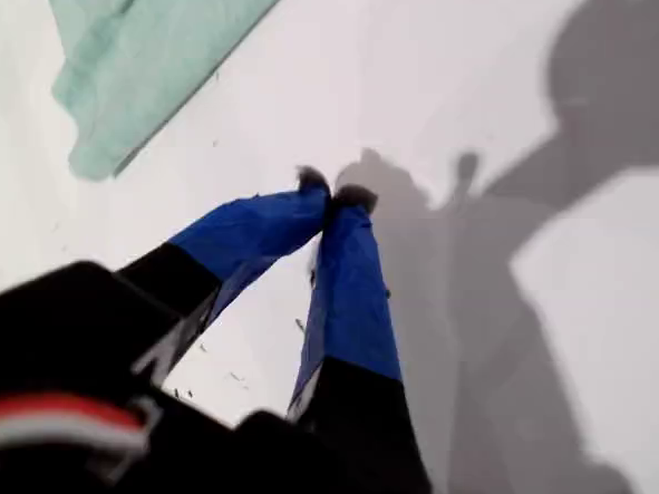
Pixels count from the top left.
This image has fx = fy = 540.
* **camera proximity the spot at pixel (263, 302) vs the spot at pixel (538, 360):** the spot at pixel (538, 360)
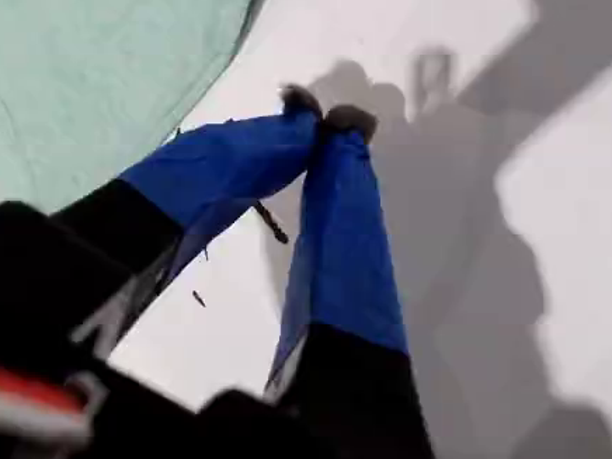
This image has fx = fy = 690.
* **camera proximity the spot at pixel (576, 93) vs the spot at pixel (284, 56):** the spot at pixel (576, 93)
